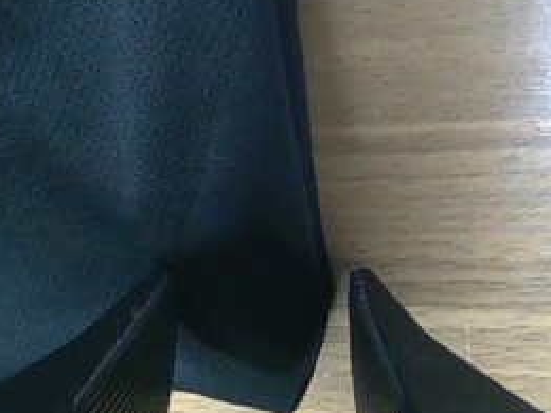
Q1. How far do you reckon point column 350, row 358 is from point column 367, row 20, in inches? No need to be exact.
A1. 3 inches

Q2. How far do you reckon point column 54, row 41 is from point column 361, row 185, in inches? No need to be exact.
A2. 2 inches

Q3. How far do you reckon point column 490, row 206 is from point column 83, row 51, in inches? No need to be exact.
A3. 3 inches

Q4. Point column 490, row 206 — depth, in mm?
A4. 137 millimetres

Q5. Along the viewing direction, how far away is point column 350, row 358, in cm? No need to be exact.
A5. 16 centimetres

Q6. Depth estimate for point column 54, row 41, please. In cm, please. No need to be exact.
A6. 13 centimetres

